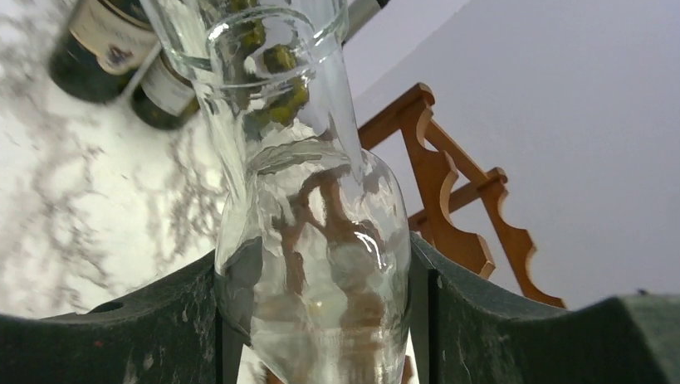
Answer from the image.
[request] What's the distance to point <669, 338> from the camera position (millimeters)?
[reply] 32 mm or so.
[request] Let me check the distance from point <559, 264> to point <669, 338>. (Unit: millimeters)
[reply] Best guess: 597 mm.
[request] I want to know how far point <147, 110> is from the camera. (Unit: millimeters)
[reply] Estimated at 418 mm.
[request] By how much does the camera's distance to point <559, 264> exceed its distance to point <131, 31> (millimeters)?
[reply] Roughly 206 mm.
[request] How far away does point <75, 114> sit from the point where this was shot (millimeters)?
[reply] I'd say 369 mm.
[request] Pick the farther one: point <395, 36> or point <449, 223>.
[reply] Point <395, 36> is farther.
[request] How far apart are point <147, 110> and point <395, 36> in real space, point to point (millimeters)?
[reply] The distance is about 514 mm.
